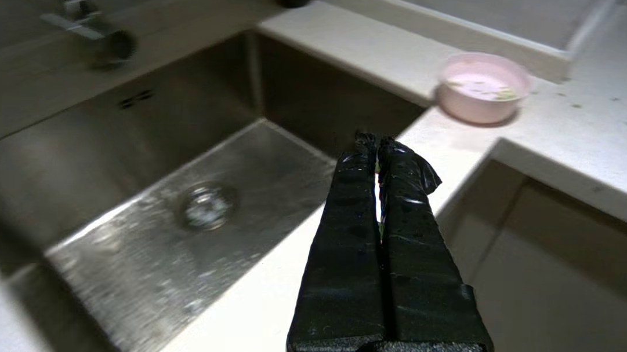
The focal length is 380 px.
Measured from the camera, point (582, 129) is 0.481 meters away.
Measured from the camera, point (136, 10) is 0.680 meters away.
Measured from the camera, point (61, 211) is 0.620 meters away.
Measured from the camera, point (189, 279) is 0.595 meters away.
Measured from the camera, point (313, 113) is 0.723 meters away.
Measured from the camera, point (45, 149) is 0.564 meters away.
